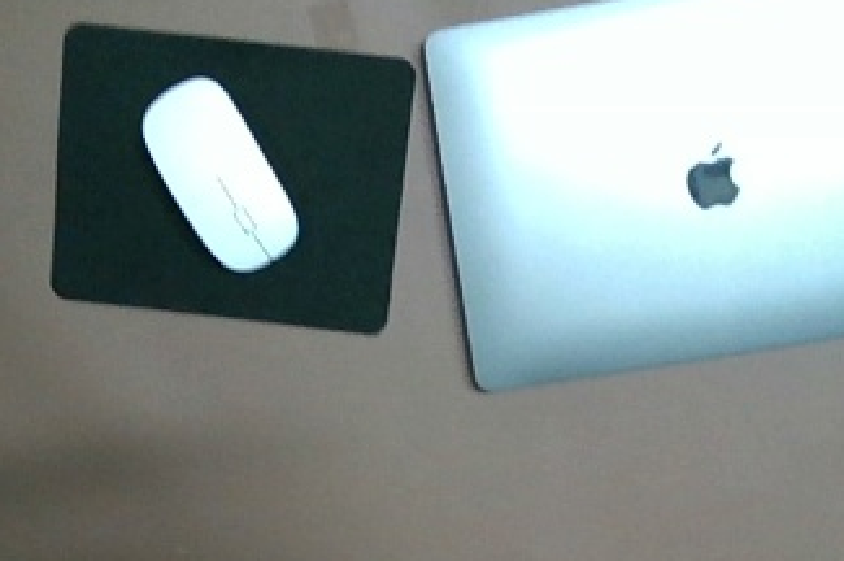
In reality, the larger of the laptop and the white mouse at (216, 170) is the laptop.
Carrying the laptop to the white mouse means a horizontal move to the left in the frame.
